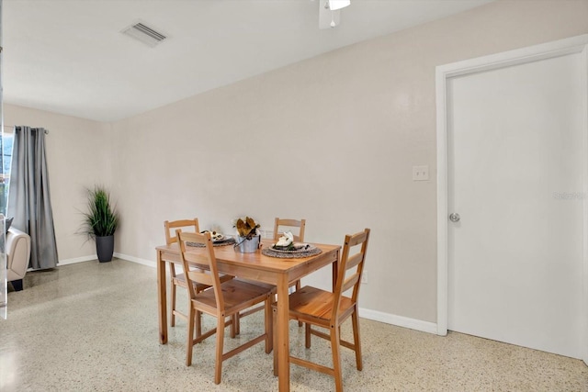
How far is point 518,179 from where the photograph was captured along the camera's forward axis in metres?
2.10

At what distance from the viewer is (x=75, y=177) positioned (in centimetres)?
487

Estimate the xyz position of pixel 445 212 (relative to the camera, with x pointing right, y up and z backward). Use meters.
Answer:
(1.19, -0.13, -2.28)

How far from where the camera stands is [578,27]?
186 cm

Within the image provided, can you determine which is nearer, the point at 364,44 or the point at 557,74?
the point at 557,74

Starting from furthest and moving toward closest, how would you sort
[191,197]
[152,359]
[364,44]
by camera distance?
[191,197] > [364,44] > [152,359]

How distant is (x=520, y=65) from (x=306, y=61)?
1.77 meters

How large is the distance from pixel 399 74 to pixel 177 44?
1.97m

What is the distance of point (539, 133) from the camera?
202 centimetres

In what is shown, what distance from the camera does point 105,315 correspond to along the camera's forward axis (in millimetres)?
2771

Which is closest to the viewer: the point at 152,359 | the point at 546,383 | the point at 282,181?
the point at 546,383

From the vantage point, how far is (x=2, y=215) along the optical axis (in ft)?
5.73

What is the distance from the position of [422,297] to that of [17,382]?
2.84 m

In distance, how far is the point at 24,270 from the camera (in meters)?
3.48

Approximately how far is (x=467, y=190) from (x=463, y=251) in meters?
0.48

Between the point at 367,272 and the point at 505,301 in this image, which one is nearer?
the point at 505,301

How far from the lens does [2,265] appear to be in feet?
6.07

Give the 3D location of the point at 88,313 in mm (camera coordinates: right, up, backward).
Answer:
(-1996, -1143, -2816)

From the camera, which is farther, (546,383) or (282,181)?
(282,181)

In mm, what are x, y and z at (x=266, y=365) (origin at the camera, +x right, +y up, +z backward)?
(-181, -1135, -1935)

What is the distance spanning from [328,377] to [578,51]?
8.69 feet

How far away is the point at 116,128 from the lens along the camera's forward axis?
5102 millimetres

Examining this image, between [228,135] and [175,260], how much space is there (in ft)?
6.31
